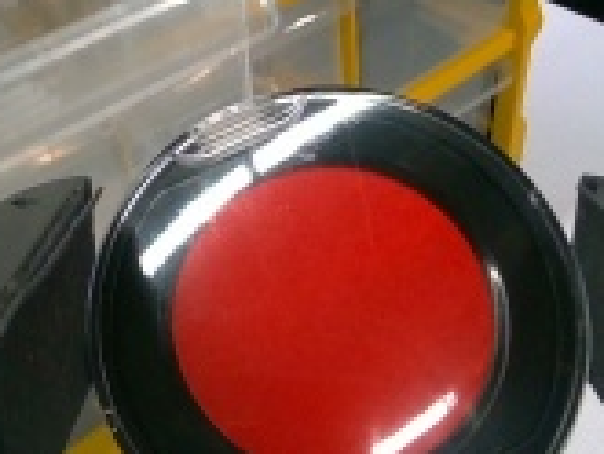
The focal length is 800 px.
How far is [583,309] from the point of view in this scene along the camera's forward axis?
0.280 feet

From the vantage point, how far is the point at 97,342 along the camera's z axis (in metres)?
0.080

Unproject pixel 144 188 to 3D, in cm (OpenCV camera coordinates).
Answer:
(-1.7, -0.4, 8.5)

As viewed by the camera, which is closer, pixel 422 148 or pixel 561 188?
pixel 422 148

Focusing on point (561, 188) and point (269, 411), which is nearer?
point (269, 411)

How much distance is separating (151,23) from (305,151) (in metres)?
0.071

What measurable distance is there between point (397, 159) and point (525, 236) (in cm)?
1.6

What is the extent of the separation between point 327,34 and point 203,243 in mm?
279

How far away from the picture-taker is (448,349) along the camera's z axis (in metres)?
0.083

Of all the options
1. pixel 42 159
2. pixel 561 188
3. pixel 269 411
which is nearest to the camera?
pixel 269 411

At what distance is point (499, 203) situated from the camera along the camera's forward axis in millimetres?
88

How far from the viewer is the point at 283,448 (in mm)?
78

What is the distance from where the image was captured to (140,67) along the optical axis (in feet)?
0.481

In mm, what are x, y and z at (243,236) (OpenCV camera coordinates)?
(-6, 1, 85)

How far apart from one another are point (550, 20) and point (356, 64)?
1.190ft

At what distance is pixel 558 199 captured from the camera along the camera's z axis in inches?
20.49

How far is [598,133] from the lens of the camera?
0.564m

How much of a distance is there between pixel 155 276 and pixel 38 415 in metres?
0.018

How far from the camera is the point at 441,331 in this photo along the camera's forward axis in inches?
3.27

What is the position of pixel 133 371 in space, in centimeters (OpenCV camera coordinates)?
(-1.7, 1.4, 7.9)

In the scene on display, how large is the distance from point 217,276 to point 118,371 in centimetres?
1.4

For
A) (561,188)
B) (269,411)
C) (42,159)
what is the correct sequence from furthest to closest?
(561,188) > (42,159) > (269,411)
